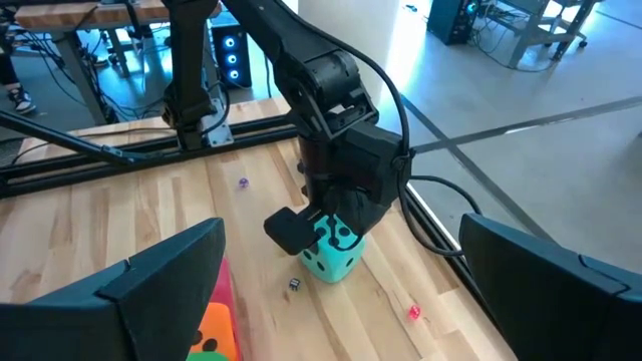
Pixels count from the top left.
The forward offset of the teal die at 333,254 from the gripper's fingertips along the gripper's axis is 0.295 m.
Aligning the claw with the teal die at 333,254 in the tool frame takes 0.009 m right and 0.203 m down.
